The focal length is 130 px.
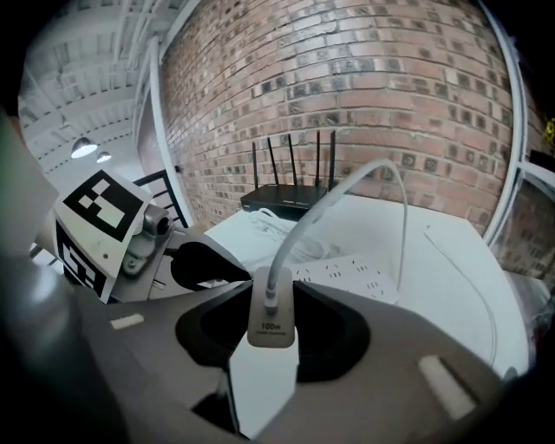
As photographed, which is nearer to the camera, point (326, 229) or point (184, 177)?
point (326, 229)

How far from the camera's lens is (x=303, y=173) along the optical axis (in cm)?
51.6

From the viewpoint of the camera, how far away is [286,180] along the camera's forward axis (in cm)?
57.9

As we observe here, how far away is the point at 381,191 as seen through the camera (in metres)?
0.377

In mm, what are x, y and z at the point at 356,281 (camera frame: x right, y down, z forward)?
(120, 95, 168)

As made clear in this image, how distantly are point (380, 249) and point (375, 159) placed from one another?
0.308 metres

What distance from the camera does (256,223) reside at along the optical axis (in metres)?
0.306

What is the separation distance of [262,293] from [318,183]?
16.53 inches

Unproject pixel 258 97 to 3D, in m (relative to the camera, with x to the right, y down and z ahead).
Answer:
(-0.076, -0.517, 0.440)

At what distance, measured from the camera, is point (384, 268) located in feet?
0.577

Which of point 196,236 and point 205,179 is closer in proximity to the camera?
point 196,236

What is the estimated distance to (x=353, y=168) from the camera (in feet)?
1.319

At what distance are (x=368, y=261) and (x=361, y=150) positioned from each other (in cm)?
36.0

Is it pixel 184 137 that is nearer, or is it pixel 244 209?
pixel 244 209

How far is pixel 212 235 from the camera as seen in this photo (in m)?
0.328

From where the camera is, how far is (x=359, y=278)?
0.170 metres

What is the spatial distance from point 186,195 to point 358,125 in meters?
1.758

